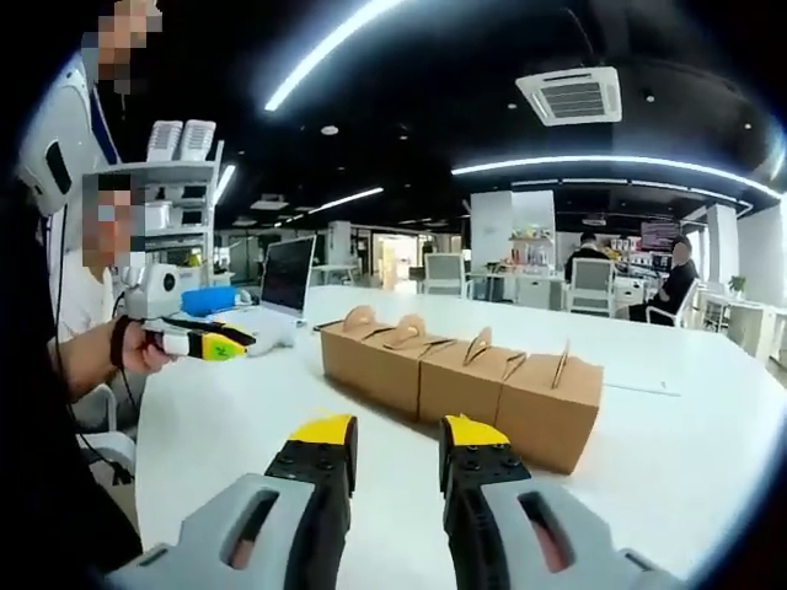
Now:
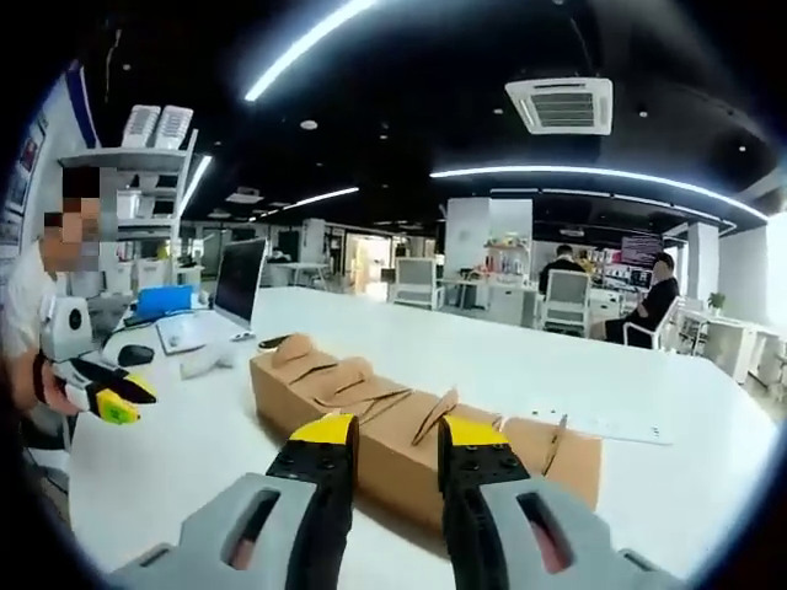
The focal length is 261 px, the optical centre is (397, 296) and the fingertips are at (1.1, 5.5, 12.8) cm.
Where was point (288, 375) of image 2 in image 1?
[358, 335]
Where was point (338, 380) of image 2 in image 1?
[401, 333]
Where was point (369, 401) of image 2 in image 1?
[427, 345]
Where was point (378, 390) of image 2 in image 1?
[432, 339]
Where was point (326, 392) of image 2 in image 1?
[393, 341]
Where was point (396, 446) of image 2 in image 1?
[452, 368]
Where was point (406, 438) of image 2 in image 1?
[458, 364]
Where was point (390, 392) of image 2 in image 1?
[441, 340]
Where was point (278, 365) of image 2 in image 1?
[348, 329]
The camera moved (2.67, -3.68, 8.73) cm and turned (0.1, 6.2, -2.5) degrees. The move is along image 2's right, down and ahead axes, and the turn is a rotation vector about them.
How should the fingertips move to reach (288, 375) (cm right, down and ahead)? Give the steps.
In image 1: (358, 335)
Lens distortion: too large to triangulate
Depth ≈ 26.5 cm
Right of the camera ≈ -12.3 cm
Down from the camera ≈ 8.9 cm
Offset = (right, down, depth) - fingertips = (-12.3, 8.9, 26.5) - (1.1, 5.5, 12.8) = (-13.4, 3.4, 13.7) cm
If I closed now, would that point be between the fingertips? no
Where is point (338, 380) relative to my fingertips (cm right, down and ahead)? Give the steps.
In image 1: (401, 333)
Lens distortion: too large to triangulate
Depth ≈ 24.7 cm
Right of the camera ≈ -5.9 cm
Down from the camera ≈ 8.4 cm
Offset = (right, down, depth) - fingertips = (-5.9, 8.4, 24.7) - (1.1, 5.5, 12.8) = (-7.0, 2.9, 11.9) cm
If I closed now, would that point be between the fingertips? no
